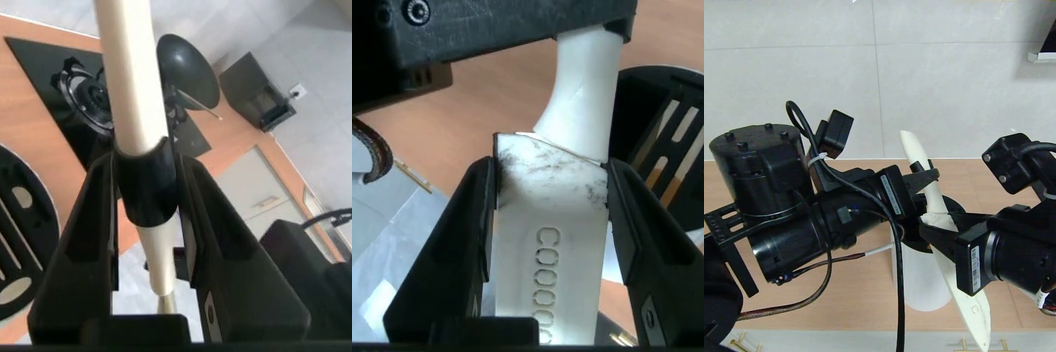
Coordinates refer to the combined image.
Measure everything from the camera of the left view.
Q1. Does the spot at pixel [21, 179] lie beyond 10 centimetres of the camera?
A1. Yes.

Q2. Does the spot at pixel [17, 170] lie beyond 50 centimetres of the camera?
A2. No.

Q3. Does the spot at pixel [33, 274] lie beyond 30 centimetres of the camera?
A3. No.

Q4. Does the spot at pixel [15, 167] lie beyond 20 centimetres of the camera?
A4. Yes.

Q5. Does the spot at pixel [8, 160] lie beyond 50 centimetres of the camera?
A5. No.

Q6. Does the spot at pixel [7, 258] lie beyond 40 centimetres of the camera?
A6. No.

